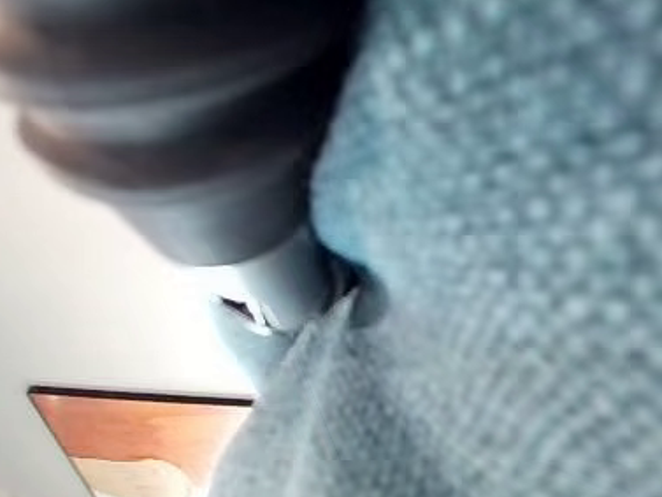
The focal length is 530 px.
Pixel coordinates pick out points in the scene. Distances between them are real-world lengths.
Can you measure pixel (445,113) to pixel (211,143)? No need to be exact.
3cm

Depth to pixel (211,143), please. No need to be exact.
6cm

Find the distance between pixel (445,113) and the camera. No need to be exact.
6cm

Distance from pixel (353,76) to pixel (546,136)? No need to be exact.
3cm

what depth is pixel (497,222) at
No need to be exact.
6cm

